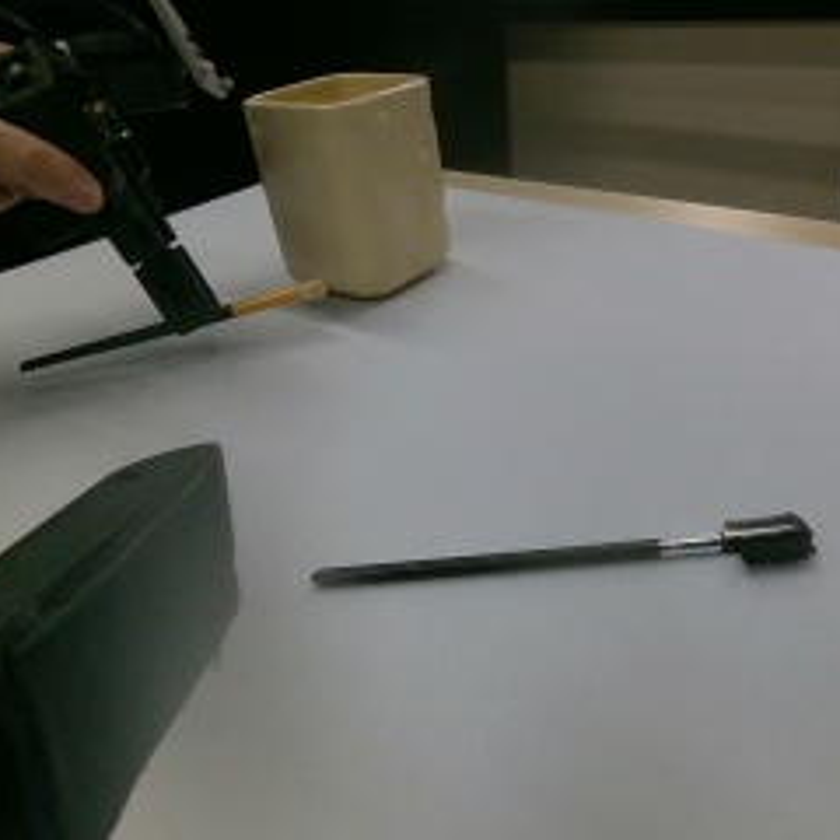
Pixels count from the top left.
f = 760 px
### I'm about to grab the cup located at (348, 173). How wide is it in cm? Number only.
9.6

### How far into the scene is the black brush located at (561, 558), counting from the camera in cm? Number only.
24.9

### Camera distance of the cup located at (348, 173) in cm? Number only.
39.8

